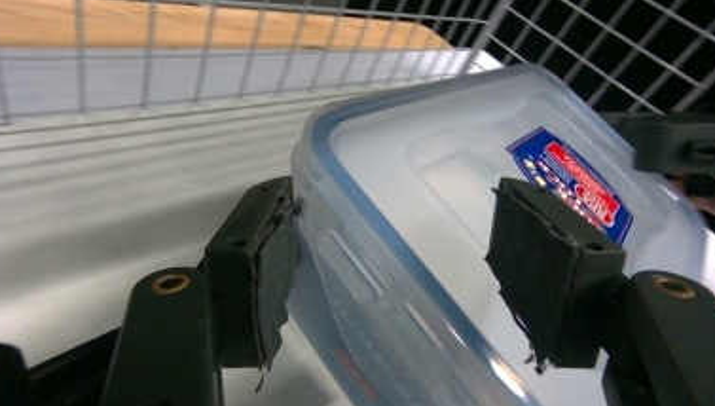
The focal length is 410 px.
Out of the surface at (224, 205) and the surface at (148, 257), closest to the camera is the surface at (148, 257).
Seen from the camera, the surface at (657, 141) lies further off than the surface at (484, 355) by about 5.1 in.
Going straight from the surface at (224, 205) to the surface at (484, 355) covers 5.1 in.
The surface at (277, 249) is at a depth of 3.3 in.
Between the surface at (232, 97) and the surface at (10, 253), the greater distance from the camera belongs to the surface at (232, 97).
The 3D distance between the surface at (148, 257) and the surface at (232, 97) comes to 4.5 in.
